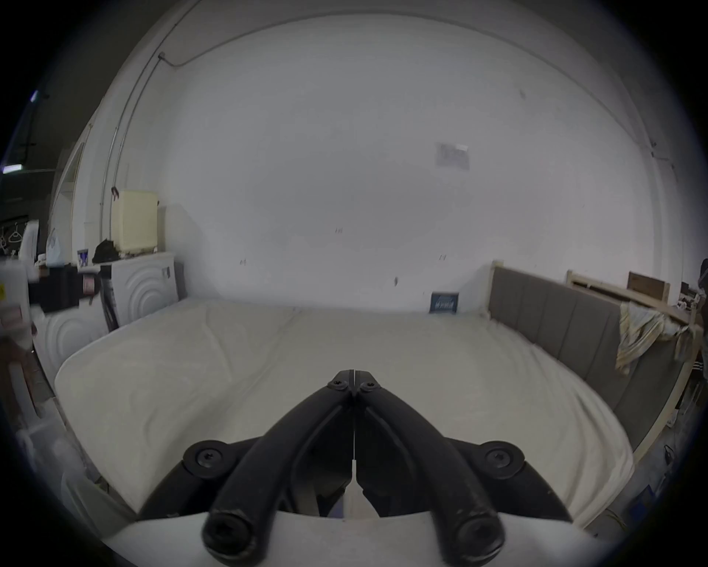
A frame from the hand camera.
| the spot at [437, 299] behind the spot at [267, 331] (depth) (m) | 0.36 |
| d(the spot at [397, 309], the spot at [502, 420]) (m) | 0.90 |
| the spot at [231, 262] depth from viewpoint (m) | 1.27 |
